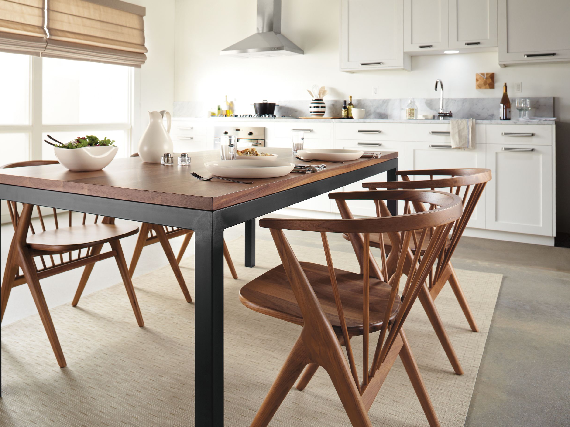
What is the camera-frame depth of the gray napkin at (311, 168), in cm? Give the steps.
Opposite edges: (293, 169), (326, 168)
Real size across the line of sight ≈ 12.0 cm
Size in the image = √((326 - 293)² + (169 - 168)²) = 33 px
Focal length ≈ 510 px
Depth = focal length · real size / size in the image = 510 · 12.0 / 33 = 185.5 cm
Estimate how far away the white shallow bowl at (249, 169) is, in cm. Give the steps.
Opposite edges: (206, 168), (293, 168)
Real size across the line of sight ≈ 27.0 cm
Size in the image = 293 - 206 = 87 px
Depth = focal length · real size / size in the image = 510 · 27.0 / 87 = 158.3 cm
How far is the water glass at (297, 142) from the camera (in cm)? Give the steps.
Opposite edges: (295, 129), (295, 155)
Real size across the line of sight ≈ 12.3 cm
Size in the image = 155 - 129 = 26 px
Depth = focal length · real size / size in the image = 510 · 12.3 / 26 = 241.3 cm
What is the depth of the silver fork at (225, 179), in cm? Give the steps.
Opposite edges: (190, 174), (252, 184)
Real size across the line of sight ≈ 20.0 cm
Size in the image = √((252 - 190)² + (184 - 174)²) = 63 px
Depth = focal length · real size / size in the image = 510 · 20.0 / 63 = 161.9 cm
